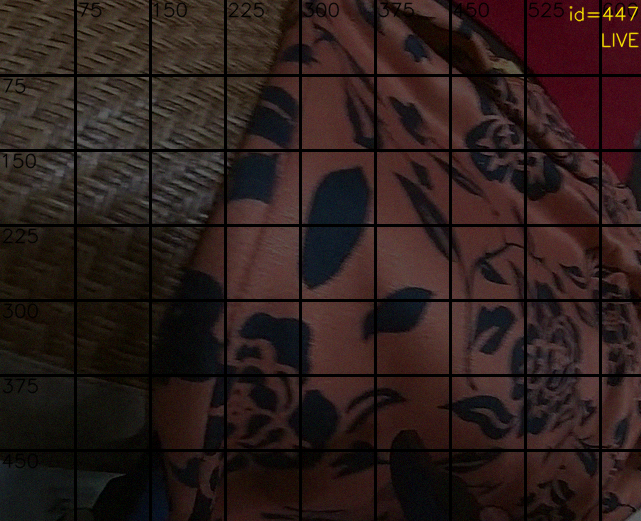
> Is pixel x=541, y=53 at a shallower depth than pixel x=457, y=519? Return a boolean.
False
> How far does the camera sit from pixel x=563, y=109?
61.3 cm
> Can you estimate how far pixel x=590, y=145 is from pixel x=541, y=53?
23.1 cm
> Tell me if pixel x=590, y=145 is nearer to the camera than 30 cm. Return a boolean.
False
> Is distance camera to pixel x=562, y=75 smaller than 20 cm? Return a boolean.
False
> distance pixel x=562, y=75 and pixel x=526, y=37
10.3 cm
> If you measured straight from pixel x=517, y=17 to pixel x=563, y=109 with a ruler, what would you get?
19.7 cm
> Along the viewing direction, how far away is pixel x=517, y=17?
50.3 cm
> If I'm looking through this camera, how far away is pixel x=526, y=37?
52.6 cm
